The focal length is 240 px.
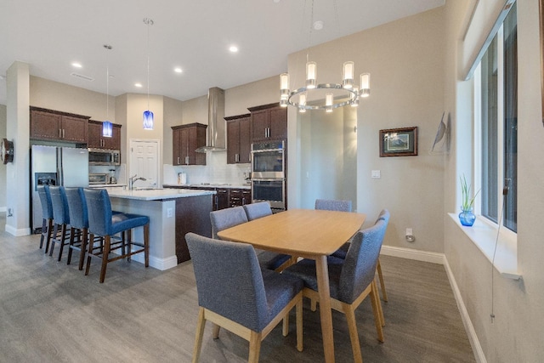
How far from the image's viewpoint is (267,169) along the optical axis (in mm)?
4660

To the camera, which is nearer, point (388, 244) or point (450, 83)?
point (450, 83)

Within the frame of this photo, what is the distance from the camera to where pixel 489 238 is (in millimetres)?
1551

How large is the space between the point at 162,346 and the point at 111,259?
1496mm

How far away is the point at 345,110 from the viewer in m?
5.64

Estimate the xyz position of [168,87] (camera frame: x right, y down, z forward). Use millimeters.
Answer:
(-2552, -2310, 5918)

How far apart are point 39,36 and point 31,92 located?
1995mm

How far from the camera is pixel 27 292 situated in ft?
7.75

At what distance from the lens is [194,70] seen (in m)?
4.98

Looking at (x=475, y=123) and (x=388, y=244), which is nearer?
(x=475, y=123)

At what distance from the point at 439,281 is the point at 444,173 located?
4.33 ft

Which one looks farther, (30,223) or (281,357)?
(30,223)

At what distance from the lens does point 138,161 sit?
6195mm

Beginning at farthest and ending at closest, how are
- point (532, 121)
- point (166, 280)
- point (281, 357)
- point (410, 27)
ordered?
point (410, 27) > point (166, 280) > point (281, 357) > point (532, 121)

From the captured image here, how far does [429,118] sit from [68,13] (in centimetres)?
498

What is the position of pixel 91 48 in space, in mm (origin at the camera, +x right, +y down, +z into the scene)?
(-3081, -2262, 4086)

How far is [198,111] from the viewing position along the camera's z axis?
6.68 meters

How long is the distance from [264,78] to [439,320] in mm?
5185

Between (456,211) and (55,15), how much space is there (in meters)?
5.43

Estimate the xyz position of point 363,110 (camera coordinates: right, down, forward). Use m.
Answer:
(1.36, -1.05, 3.57)

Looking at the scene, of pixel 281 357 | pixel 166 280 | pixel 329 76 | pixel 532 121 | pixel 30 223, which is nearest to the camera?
pixel 532 121

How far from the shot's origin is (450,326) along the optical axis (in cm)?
182

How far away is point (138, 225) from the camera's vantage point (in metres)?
2.88
